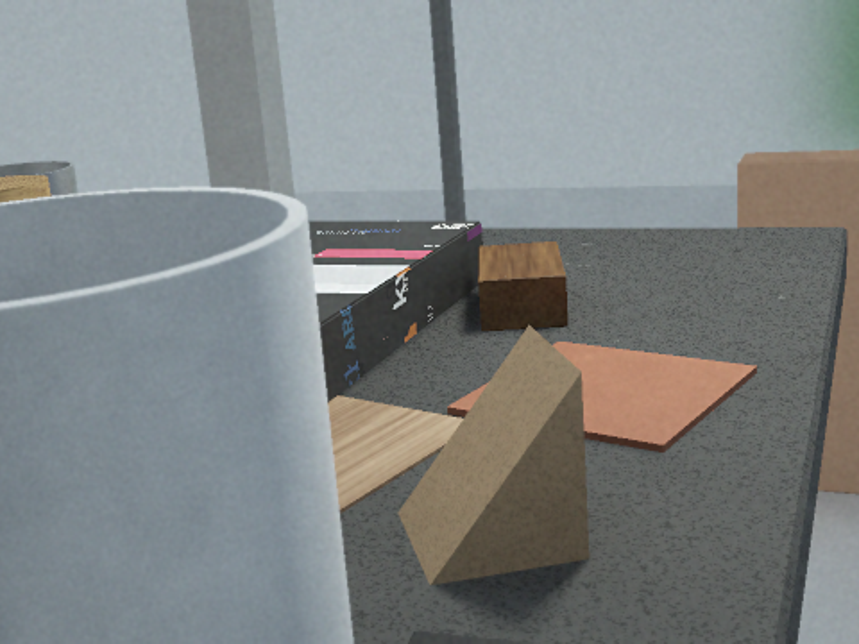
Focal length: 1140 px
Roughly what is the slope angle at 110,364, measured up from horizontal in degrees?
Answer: 90 degrees
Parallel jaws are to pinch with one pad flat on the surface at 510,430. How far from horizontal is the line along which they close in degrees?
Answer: 40 degrees
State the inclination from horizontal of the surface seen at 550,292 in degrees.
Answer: 90 degrees
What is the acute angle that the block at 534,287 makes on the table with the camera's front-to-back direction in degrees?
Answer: 4 degrees
